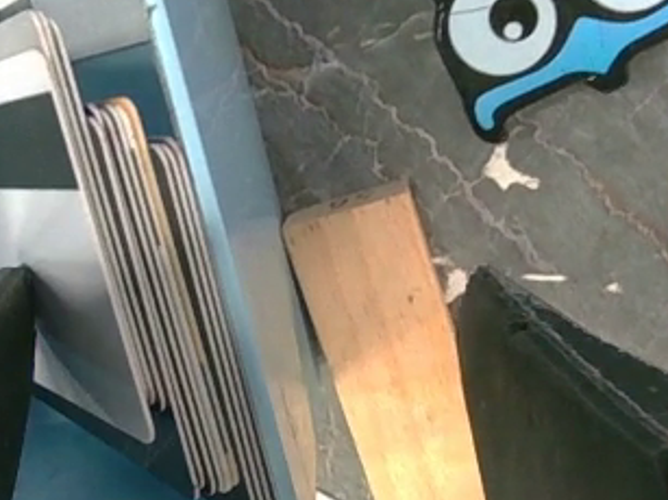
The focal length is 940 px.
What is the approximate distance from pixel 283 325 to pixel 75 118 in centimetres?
5.0

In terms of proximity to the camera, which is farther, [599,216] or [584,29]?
[599,216]

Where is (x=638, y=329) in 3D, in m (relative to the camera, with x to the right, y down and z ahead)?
(0.059, 0.015, 0.190)

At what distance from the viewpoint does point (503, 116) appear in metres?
0.163

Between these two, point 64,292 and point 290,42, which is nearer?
point 64,292

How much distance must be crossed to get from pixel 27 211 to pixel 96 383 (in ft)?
0.093

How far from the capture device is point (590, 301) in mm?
189

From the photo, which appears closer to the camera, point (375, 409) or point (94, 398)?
point (94, 398)

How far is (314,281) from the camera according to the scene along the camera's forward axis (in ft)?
0.580

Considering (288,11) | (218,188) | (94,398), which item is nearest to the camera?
(218,188)

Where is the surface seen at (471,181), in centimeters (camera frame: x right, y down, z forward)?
(2.6, -1.4, 18.4)

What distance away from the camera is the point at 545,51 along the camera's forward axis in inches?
6.27

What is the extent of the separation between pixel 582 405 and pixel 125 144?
6.6 centimetres

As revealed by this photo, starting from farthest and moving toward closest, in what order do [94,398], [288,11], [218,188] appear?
[288,11], [94,398], [218,188]

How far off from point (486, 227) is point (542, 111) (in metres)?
0.025

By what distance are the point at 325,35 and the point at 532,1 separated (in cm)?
4.1

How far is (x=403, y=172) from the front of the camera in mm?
185

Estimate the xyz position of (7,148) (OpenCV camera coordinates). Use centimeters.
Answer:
(-5.0, -1.6, 14.1)

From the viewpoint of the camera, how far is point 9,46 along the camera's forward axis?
0.131 m

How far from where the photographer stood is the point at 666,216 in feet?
0.603

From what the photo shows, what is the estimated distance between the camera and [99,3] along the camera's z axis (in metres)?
0.175

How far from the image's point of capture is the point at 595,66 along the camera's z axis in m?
0.160

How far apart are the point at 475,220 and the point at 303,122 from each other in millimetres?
39
